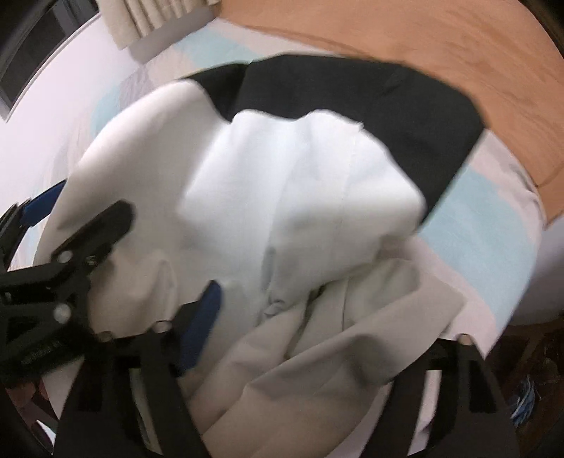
- Say how far the surface at [151, 69] is from the surface at [240, 58].
- 36.3 cm
- Distance of the surface at [240, 58] from the lens?
- 38.4 cm
- Camera distance of the surface at [271, 49]?
- 37.2 cm
- The surface at [151, 69] or the surface at [245, 56], which one's closer?
- the surface at [245, 56]
- depth from camera for the surface at [160, 62]
- 46.5 cm
- depth from camera for the surface at [184, 63]
- 43.1 cm
- What's the range from the camera to the surface at [174, 67]?
- 43.6 cm
